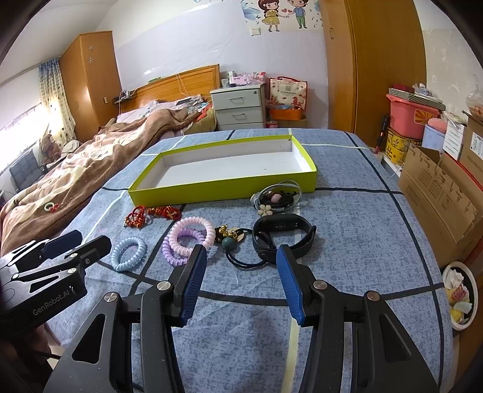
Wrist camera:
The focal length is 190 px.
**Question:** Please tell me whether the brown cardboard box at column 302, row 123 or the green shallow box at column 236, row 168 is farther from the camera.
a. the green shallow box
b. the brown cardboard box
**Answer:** b

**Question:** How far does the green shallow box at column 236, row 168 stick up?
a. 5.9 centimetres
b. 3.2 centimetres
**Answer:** b

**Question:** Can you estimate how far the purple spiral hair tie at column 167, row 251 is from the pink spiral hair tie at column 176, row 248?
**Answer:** 1.6 centimetres.

